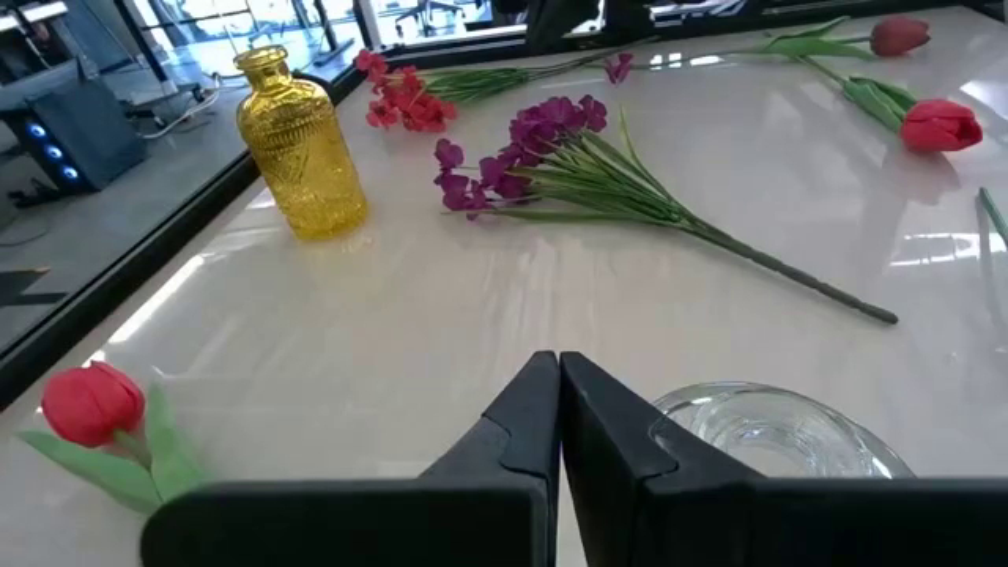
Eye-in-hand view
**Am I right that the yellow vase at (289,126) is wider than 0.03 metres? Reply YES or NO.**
YES

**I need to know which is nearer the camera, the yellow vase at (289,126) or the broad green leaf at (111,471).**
The broad green leaf

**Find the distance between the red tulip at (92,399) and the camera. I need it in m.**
0.246 metres

